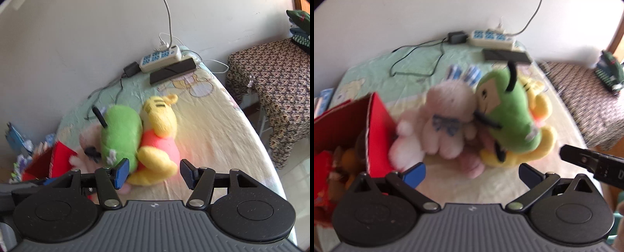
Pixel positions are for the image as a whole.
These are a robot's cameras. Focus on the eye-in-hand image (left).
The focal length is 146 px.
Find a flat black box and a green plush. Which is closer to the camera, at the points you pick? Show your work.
Flat black box: pixel (172, 70), depth ≈ 46.4 cm
Green plush: pixel (120, 132), depth ≈ 21.3 cm
Depths: 21.3 < 46.4
Answer: green plush
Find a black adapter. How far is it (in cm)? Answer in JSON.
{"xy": [132, 68], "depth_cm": 56.8}
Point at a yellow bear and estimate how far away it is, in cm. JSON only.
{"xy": [160, 124], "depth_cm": 22.9}
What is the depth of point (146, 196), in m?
0.269
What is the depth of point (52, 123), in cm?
75.9
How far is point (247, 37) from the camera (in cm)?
54.7
